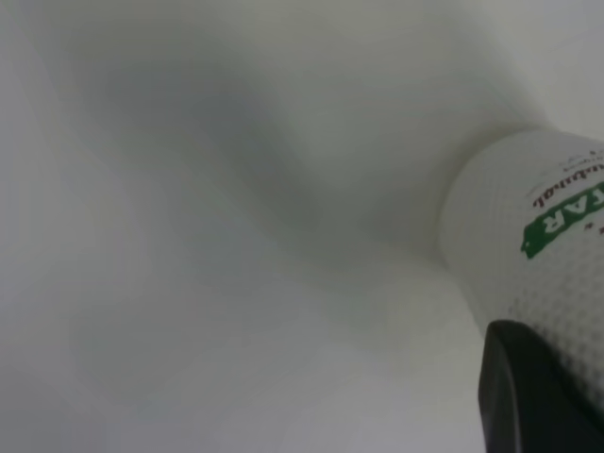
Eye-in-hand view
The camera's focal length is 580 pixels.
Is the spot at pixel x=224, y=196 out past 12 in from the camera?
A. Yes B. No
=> B
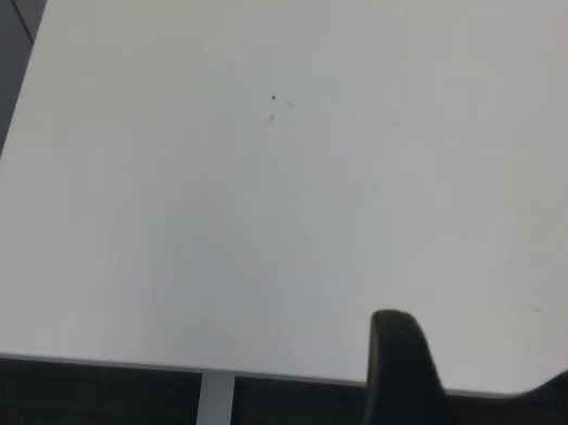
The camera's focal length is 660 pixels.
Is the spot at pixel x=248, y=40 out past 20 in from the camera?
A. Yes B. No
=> A
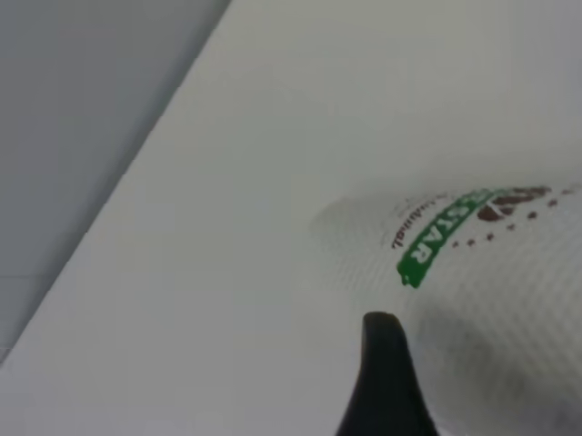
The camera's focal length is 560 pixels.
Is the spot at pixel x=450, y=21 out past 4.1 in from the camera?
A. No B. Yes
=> B
